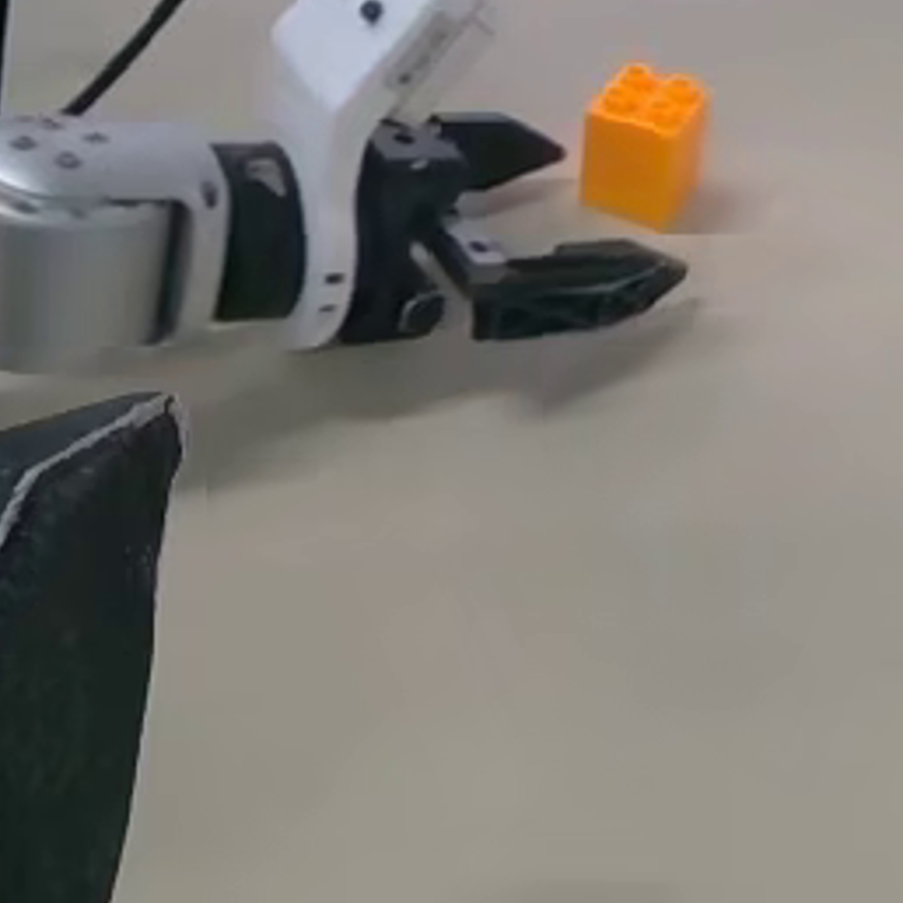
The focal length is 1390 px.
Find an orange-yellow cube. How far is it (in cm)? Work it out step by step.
Location: (649, 117)
Edge pixels: (622, 216), (661, 78)
Span in the image = sqrt((661 - 622)**2 + (216 - 78)**2) = 143 px
True span ~ 4.6 cm
Distance = focal length * true span / span in the image = 1390 * 4.6 / 143 = 44.7 cm
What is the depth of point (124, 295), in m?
0.333
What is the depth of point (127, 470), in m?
0.090
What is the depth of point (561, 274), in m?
0.391
